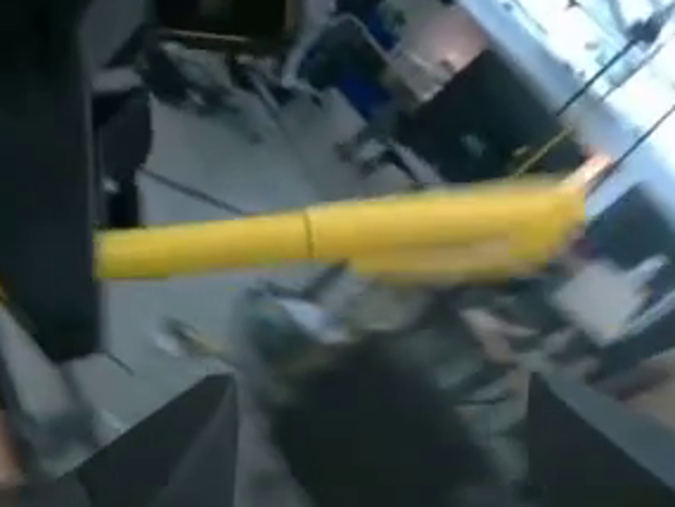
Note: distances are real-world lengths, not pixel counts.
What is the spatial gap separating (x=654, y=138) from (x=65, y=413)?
397.5 cm

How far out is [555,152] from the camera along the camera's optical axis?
3.072 metres

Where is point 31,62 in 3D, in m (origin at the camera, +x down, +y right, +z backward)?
(-0.036, -0.059, -0.145)

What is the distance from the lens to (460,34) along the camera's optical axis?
16.336 ft

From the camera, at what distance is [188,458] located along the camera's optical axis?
0.246 ft

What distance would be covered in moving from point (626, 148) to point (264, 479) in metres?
2.730

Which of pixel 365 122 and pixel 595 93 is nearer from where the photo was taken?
pixel 595 93

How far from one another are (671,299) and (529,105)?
1492 millimetres

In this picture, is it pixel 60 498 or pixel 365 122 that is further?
pixel 365 122

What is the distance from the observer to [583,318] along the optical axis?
2.912 metres

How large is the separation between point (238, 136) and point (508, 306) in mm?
2951

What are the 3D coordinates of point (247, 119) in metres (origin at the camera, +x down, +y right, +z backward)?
(-1.027, -0.699, -5.913)

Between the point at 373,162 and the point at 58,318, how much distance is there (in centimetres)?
586.5

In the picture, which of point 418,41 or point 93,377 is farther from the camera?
point 418,41

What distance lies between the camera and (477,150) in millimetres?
3187

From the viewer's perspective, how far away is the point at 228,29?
0.733 ft

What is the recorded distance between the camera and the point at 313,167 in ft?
20.043

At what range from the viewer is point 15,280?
5.17 inches

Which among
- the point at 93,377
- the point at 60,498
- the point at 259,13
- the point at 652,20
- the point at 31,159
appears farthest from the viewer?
the point at 652,20

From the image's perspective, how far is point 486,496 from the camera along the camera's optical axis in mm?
3218

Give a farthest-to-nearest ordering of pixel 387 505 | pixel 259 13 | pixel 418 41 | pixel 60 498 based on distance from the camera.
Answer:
pixel 418 41, pixel 387 505, pixel 259 13, pixel 60 498

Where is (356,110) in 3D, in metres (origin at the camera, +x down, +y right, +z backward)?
(-1.069, 0.134, -5.776)

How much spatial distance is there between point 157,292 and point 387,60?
2.940 meters
